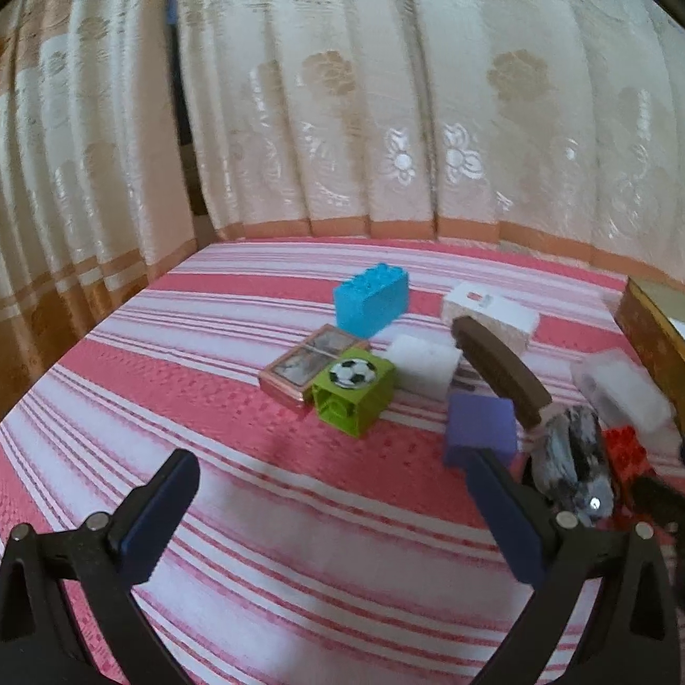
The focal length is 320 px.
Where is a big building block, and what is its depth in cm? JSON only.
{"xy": [371, 299], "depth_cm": 24.1}
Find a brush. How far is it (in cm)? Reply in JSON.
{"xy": [499, 364], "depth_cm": 18.7}
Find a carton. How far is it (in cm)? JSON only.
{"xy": [491, 315], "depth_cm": 22.4}
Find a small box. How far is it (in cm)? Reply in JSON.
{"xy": [482, 428], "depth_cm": 15.5}
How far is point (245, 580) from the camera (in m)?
0.120
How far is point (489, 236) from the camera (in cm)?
38.9
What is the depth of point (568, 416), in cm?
13.7
